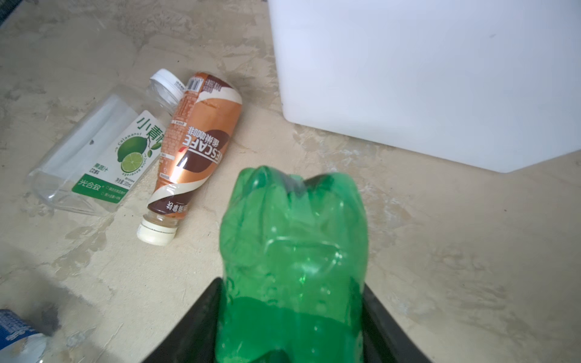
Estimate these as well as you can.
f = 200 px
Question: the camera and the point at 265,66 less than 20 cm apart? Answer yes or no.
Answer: no

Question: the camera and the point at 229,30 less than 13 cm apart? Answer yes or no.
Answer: no

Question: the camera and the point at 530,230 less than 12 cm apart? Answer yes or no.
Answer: no

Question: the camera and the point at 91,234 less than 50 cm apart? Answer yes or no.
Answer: yes

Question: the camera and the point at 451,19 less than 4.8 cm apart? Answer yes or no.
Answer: no

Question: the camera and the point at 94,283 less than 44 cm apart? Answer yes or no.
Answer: yes

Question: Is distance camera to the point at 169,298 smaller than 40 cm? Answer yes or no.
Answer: yes

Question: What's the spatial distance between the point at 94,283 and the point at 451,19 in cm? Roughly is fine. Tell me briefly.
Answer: Close to 35 cm.

